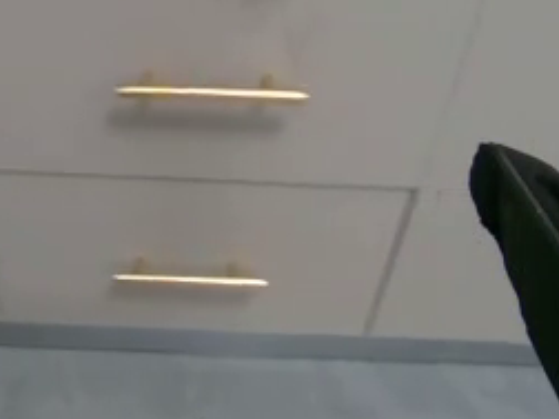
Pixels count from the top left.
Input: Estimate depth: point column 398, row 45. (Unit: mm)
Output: 610 mm.
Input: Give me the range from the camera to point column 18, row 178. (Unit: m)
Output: 0.652 m.
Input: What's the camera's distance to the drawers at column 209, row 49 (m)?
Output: 0.588 m.
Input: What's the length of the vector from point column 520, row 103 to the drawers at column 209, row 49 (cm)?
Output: 27.5 cm.
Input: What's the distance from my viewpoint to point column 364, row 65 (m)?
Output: 0.619 m.
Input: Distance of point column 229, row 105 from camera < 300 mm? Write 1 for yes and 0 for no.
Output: 0
